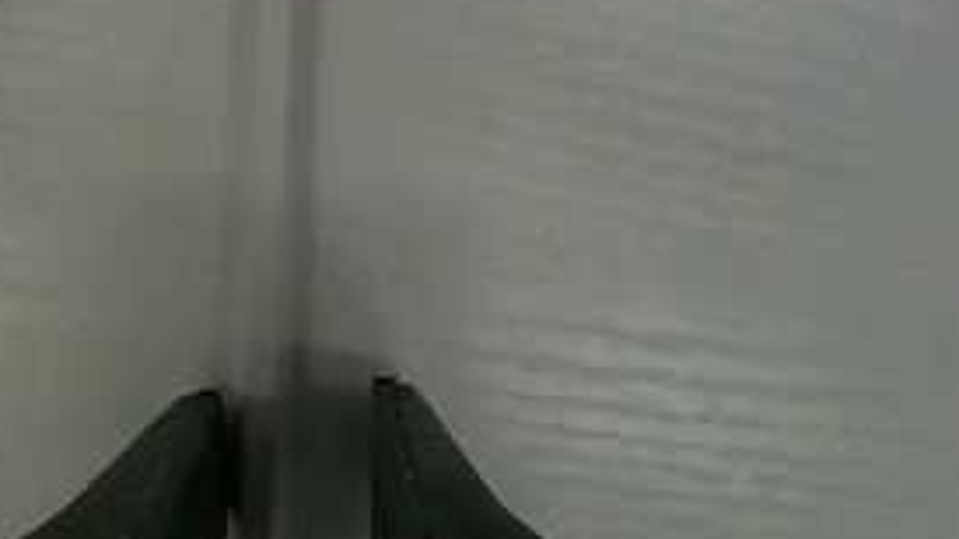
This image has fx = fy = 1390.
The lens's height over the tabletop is 14.0 cm.
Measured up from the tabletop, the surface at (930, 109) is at 0.0 cm.
